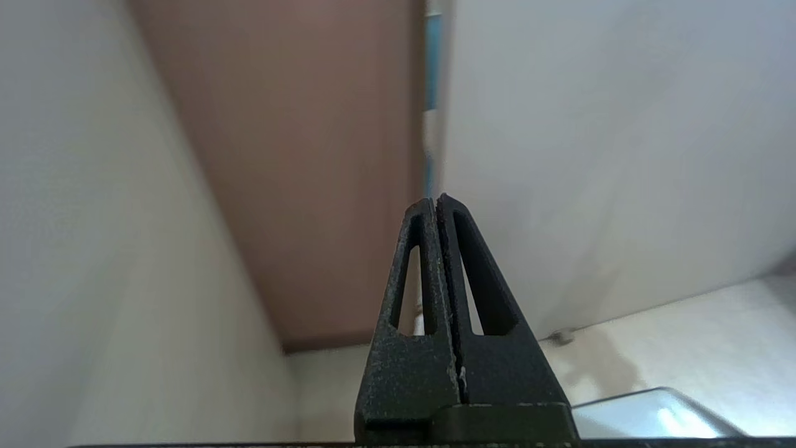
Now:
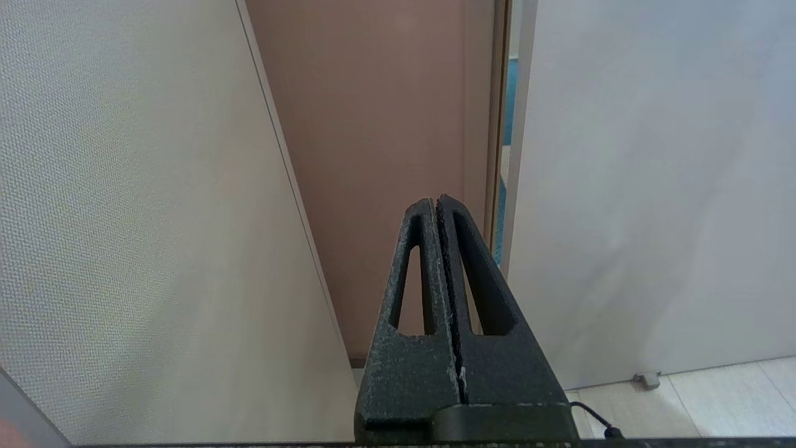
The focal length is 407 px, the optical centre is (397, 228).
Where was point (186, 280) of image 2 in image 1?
[71, 338]
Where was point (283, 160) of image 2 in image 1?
[184, 158]
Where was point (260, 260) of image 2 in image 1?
[167, 281]
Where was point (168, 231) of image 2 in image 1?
[36, 290]
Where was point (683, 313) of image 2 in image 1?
[593, 275]
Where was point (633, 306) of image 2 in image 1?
[551, 274]
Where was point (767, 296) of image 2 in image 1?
[660, 254]
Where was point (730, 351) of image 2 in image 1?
[630, 301]
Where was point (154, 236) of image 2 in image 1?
[15, 303]
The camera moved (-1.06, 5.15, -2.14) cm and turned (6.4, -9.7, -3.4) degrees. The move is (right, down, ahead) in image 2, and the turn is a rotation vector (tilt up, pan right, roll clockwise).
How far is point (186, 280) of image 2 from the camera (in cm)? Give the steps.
Same point in image 1: (71, 338)
Lens distortion: small
With the camera's turn undone = (71, 338) rotated by (-6.4, 9.7, 3.4) degrees = (157, 357)
Shift in y = 357 - 280 = 77 px
Pixels from centre = 357 - 228 = 129 px
Depth = (focal length * move down - pixels from centre * move ahead) / shift = (407 * 5.15 - 129 * (-2.14)) / 77 = (2096.05 - (-276.06)) / 77 = 2372.11 / 77 = 30.8 cm
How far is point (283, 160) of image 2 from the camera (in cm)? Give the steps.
Same point in image 1: (184, 158)
Lens distortion: small
With the camera's turn undone = (184, 158) rotated by (-6.4, 9.7, 3.4) degrees = (270, 198)
Shift in y = 198 - 160 = 38 px
Pixels from centre = 198 - 228 = -30 px
Depth = (focal length * move down - pixels from centre * move ahead) / shift = (407 * 5.15 - (-30) * (-2.14)) / 38 = (2096.05 - 64.2) / 38 = 2031.85 / 38 = 53.5 cm
